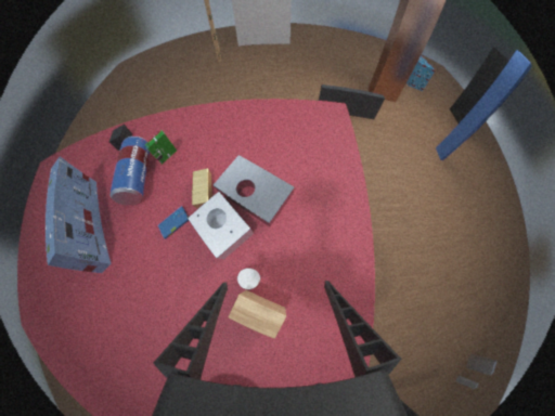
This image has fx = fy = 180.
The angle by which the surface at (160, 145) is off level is 89 degrees.
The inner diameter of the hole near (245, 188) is 2.8 centimeters.
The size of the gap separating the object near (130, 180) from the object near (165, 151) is 1.4 centimeters.
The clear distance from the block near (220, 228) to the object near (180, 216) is 1.5 centimeters.
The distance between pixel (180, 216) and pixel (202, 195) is 5.1 centimeters.
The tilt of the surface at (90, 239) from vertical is 0 degrees.
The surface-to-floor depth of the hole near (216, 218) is 2.7 centimeters.
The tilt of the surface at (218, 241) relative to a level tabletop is 0 degrees.
